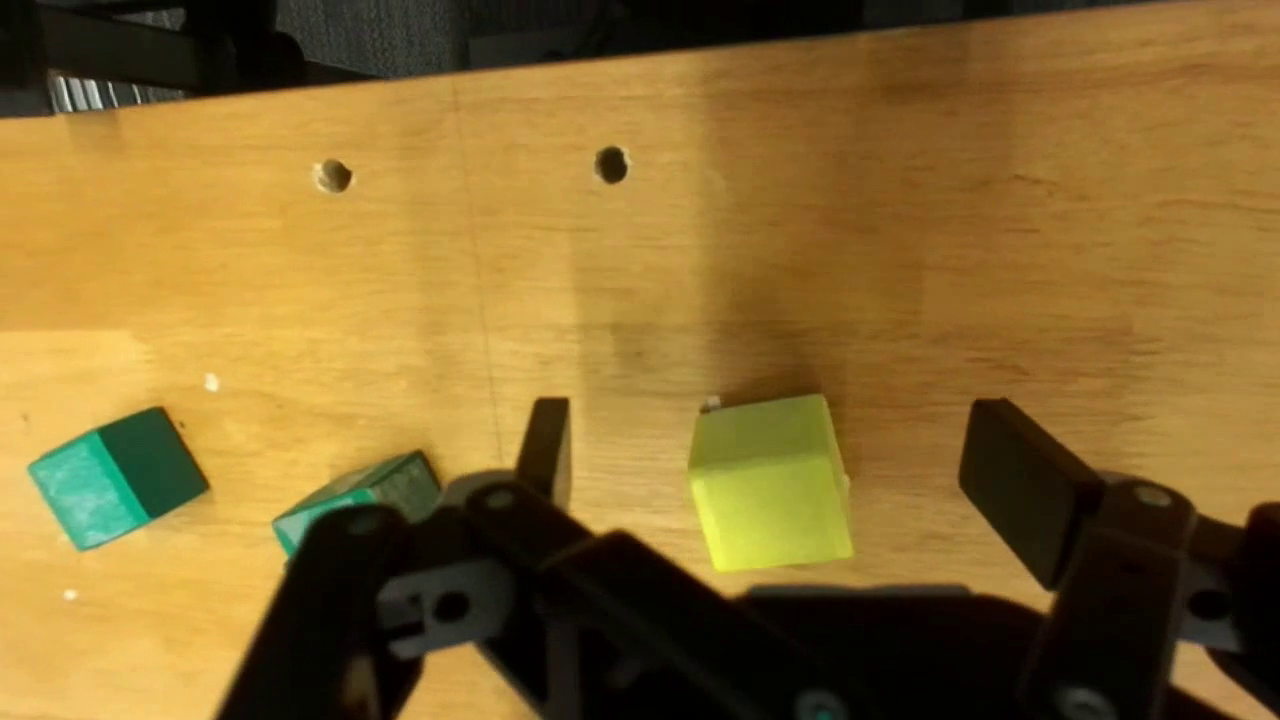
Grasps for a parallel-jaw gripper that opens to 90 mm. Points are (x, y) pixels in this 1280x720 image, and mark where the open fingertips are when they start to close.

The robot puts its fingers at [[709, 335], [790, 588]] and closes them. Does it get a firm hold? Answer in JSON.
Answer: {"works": true}

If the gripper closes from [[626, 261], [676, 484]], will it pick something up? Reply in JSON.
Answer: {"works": false, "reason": "slips"}

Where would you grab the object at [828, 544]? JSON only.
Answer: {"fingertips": [[669, 479], [883, 445]]}

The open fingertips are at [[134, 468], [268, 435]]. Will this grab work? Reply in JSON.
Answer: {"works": false, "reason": "finger_hits_object"}

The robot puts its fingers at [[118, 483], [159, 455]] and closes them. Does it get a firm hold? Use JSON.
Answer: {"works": false, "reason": "too_narrow"}

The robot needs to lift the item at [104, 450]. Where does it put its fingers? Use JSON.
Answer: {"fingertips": [[118, 376], [191, 547]]}

